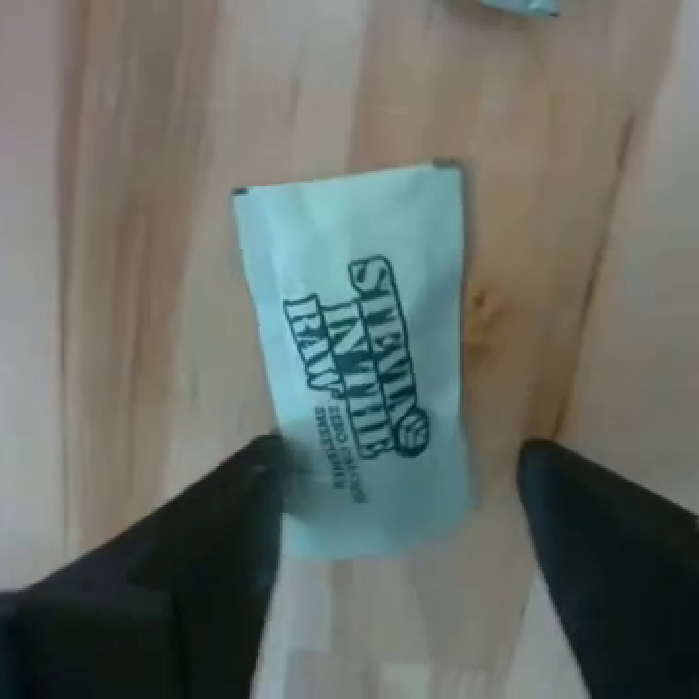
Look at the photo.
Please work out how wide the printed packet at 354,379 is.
About 3.0 cm, judging by the image.
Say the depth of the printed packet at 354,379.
The depth is 9.7 cm.
